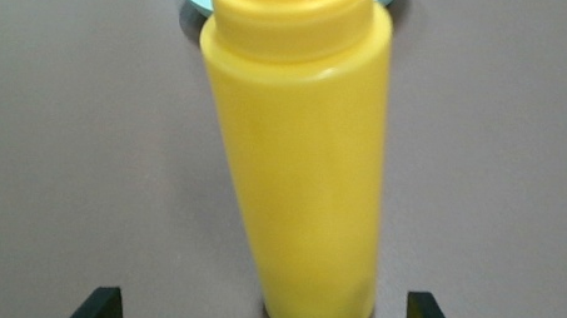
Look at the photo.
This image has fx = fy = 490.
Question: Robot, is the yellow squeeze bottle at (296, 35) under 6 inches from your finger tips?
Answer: yep

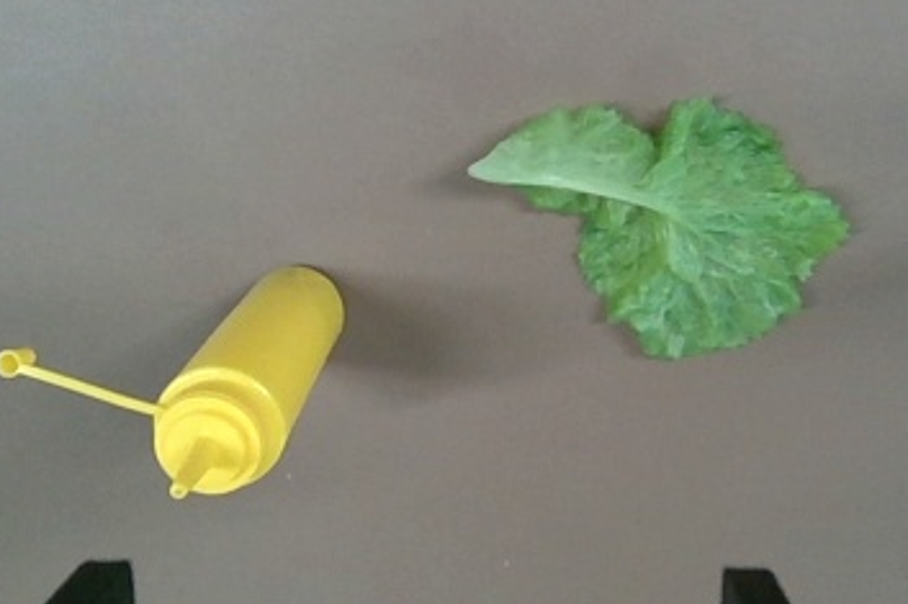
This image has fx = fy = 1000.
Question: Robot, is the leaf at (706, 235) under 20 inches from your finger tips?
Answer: yep

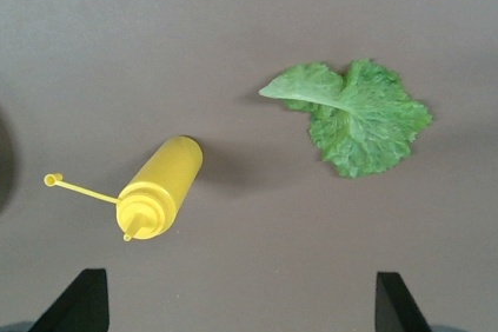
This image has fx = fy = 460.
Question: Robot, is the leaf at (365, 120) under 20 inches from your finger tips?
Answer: yep

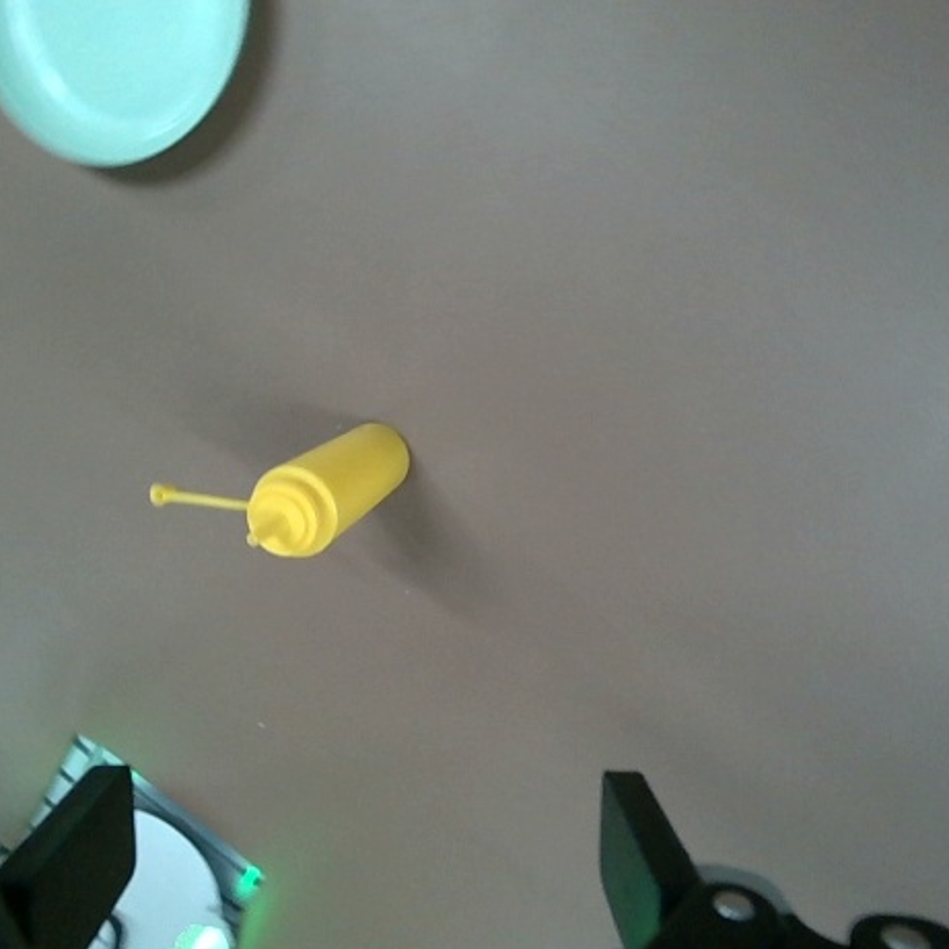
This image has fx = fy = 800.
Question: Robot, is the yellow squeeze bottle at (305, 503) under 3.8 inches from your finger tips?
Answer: nope

